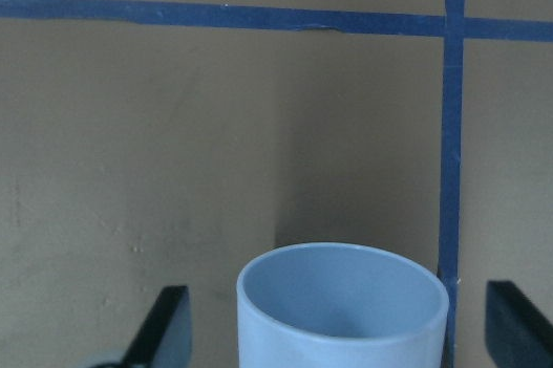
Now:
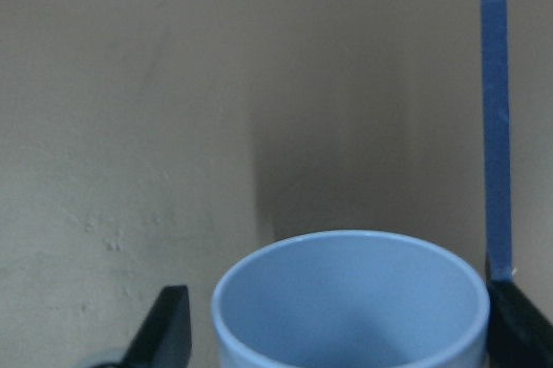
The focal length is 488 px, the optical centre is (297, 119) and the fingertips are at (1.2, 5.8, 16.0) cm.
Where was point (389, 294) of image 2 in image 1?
[364, 295]
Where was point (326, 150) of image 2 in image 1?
[318, 177]
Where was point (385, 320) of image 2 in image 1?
[360, 316]
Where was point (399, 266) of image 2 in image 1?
[373, 272]
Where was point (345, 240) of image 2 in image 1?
[332, 250]
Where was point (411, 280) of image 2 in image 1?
[382, 284]
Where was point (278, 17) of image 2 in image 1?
[287, 67]
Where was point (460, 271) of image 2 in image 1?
[425, 277]
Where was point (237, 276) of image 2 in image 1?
[252, 270]
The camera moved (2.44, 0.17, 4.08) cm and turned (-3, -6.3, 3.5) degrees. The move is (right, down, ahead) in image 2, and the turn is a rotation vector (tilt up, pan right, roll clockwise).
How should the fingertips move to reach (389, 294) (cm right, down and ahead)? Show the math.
Match in image 1: (364, 295)
Lens distortion: small
Without the rotation = (364, 295) rotated by (3, 6.3, -3.5) degrees = (428, 264)
Shift in x = 428 - 389 = 39 px
Pixels from centre = 428 - 297 = 131 px
Depth = (focal length * move right - pixels from centre * move ahead) / shift = (488 * 2.44 - 131 * 4.08) / 39 = (1190.72 - 534.48) / 39 = 656.24 / 39 = 16.8 cm
Right of the camera = (x - centre x) * depth / focal length = (389 - 297) * 16.8 / 488 = 3.2 cm
Down from the camera = (y - centre y) * depth / focal length = (294 - 119) * 16.8 / 488 = 6.0 cm
From the fingertips = (right, down, depth) - fingertips = (3.2, 6.0, 16.8) - (1.2, 5.8, 16.0) = (2.0, 0.2, 0.8) cm
Would closing now pinch that exact spot? maybe
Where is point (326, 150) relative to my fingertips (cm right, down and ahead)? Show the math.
Match in image 1: (318, 177)
Lens distortion: small
Without the rotation = (318, 177) rotated by (3, 6.3, -3.5) degrees = (375, 149)
Shift in x = 375 - 326 = 49 px
Pixels from centre = 375 - 297 = 78 px
Depth = (focal length * move right - pixels from centre * move ahead) / shift = (488 * 2.44 - 78 * 4.08) / 49 = (1190.72 - 318.24) / 49 = 872.48 / 49 = 17.8 cm
Right of the camera = (x - centre x) * depth / focal length = (326 - 297) * 17.8 / 488 = 1.1 cm
Down from the camera = (y - centre y) * depth / focal length = (150 - 119) * 17.8 / 488 = 1.1 cm
From the fingertips = (right, down, depth) - fingertips = (1.1, 1.1, 17.8) - (1.2, 5.8, 16.0) = (-0.1, -4.7, 1.8) cm
Would closing now pinch that exact spot? no
